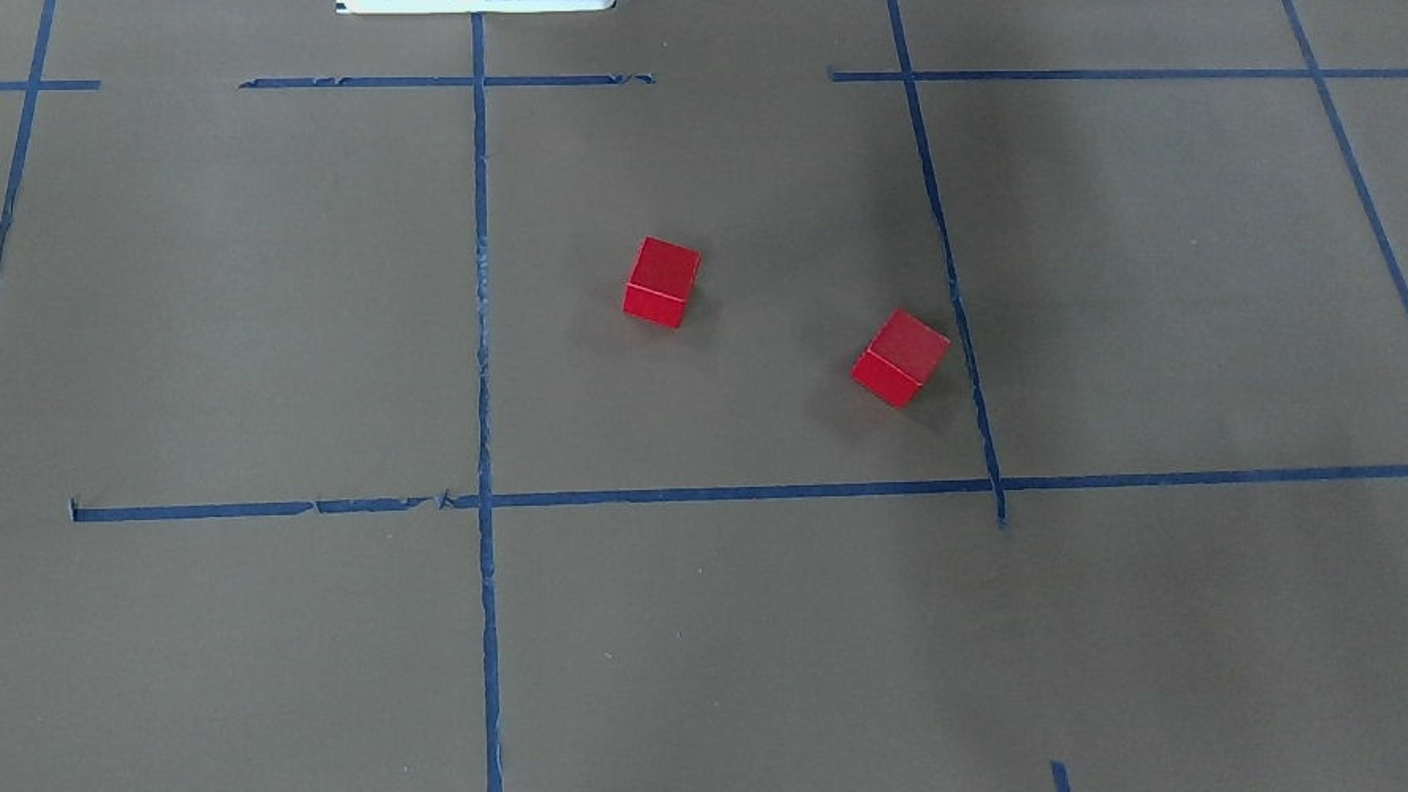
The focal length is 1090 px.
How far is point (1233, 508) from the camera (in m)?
0.860
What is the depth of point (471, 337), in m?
0.888
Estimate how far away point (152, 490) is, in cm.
82.6
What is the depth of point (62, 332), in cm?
87.8
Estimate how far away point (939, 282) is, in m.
0.932
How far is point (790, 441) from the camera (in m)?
0.868
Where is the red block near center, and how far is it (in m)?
(661, 283), 0.862 m
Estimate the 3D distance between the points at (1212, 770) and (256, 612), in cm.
69.4
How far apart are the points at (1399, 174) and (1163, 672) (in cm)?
56.1
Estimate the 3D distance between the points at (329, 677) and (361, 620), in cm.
4.5
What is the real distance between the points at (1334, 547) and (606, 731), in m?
0.587
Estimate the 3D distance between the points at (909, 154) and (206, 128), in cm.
62.8
